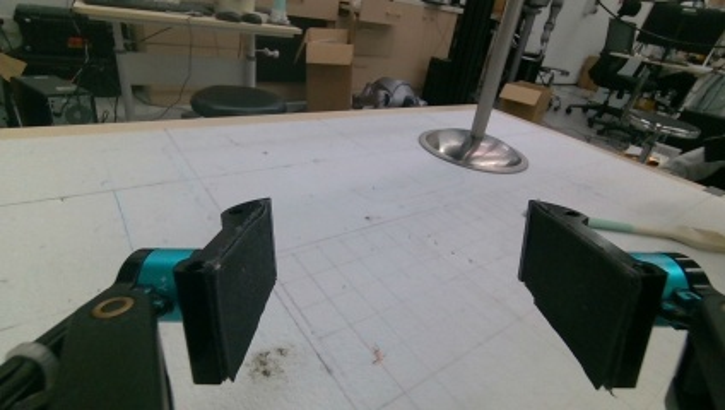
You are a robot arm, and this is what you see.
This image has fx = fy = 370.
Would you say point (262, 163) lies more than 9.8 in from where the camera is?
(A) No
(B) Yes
B
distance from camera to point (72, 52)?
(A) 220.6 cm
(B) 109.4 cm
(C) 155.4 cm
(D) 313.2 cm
A
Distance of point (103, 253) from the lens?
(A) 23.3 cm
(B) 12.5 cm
A
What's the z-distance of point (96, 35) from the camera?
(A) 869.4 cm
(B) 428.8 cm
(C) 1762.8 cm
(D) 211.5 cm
D
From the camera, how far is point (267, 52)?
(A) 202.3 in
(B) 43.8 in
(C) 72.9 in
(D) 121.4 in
C
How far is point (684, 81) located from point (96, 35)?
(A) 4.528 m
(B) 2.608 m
A
